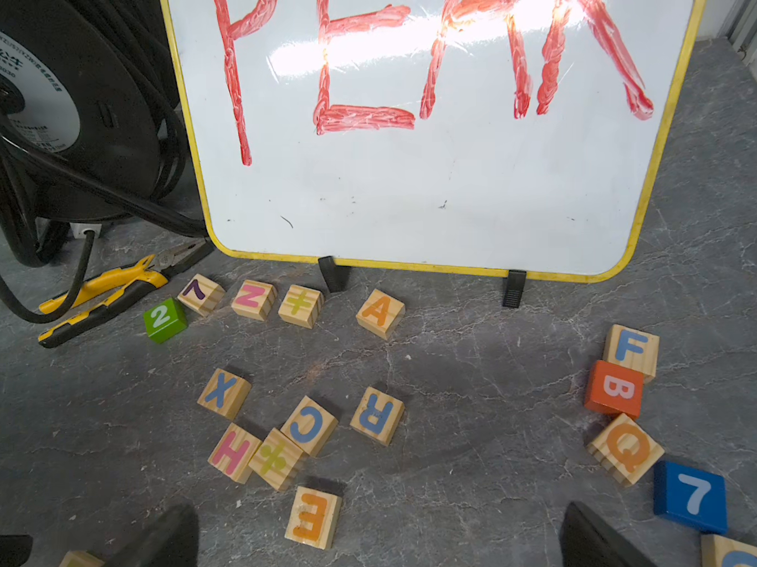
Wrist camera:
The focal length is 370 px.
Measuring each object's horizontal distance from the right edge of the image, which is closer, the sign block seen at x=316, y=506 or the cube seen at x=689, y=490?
the cube

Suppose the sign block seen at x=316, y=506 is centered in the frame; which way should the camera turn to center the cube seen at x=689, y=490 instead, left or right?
right

